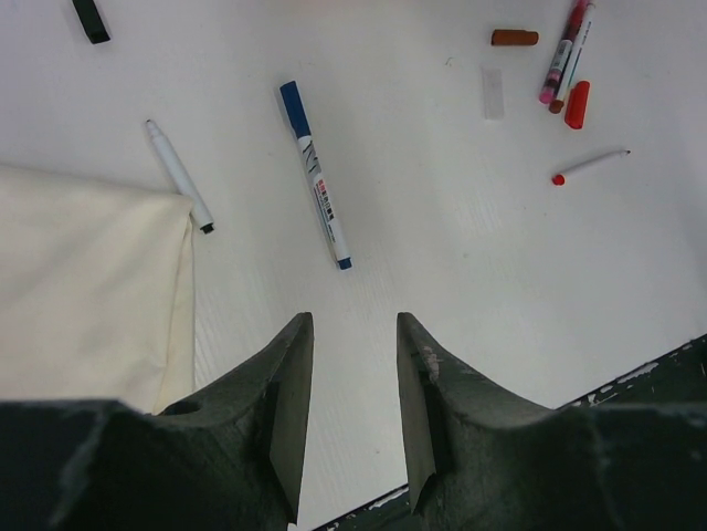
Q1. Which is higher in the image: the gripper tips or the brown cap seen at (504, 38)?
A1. the brown cap seen at (504, 38)

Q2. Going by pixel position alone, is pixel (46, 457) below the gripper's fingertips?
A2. yes

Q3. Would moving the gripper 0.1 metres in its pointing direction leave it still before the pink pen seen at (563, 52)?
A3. yes

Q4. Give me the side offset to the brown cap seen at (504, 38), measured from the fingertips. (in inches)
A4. 4.9 inches to the right

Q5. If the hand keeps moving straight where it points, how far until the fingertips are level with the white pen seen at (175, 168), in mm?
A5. 152 millimetres

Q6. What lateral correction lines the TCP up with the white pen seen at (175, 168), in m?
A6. 0.120 metres to the left

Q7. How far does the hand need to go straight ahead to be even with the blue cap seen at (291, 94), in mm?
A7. 207 millimetres

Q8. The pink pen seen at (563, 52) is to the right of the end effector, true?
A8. yes

